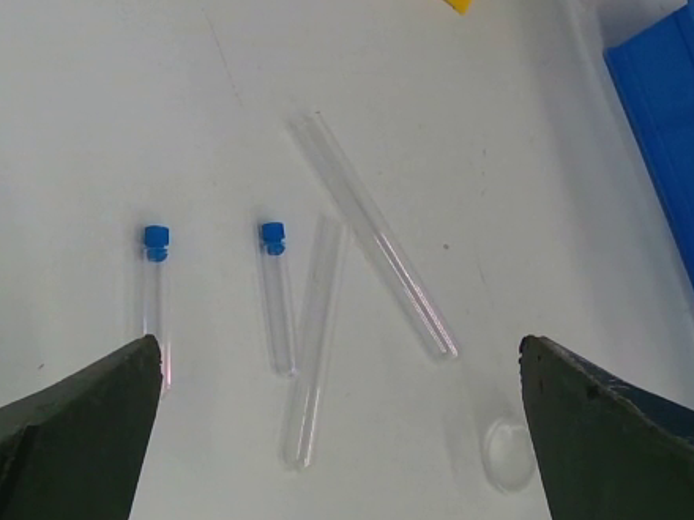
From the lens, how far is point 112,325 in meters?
0.30

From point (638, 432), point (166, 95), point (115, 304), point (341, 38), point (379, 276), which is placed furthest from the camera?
point (341, 38)

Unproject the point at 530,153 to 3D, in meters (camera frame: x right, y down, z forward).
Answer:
(0.143, -0.082, 0.481)

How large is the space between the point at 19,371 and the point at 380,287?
204 millimetres

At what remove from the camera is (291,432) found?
33.4 centimetres

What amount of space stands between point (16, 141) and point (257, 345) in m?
0.16

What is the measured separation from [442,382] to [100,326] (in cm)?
21.0

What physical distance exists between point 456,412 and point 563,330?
0.394 ft

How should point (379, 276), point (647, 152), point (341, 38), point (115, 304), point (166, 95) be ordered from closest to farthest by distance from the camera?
point (115, 304)
point (166, 95)
point (379, 276)
point (341, 38)
point (647, 152)

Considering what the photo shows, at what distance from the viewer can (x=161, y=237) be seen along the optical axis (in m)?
0.31

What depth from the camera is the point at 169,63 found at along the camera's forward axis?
1.138 ft

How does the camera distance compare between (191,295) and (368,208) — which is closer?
(191,295)

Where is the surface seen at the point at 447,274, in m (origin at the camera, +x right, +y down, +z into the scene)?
(0.067, 0.010, 0.413)

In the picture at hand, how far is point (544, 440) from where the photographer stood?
0.13 metres

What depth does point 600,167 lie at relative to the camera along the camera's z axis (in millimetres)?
520

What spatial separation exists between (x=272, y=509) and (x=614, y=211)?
37.1 cm

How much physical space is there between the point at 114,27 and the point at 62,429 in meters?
0.29

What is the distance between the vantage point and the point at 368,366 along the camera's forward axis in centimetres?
36.8

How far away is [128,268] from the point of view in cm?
31.1

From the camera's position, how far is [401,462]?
0.36 metres

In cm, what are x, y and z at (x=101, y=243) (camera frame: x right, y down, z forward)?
(-12.3, -0.8, 30.7)

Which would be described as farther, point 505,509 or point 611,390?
point 505,509

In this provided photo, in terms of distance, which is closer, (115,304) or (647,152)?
(115,304)
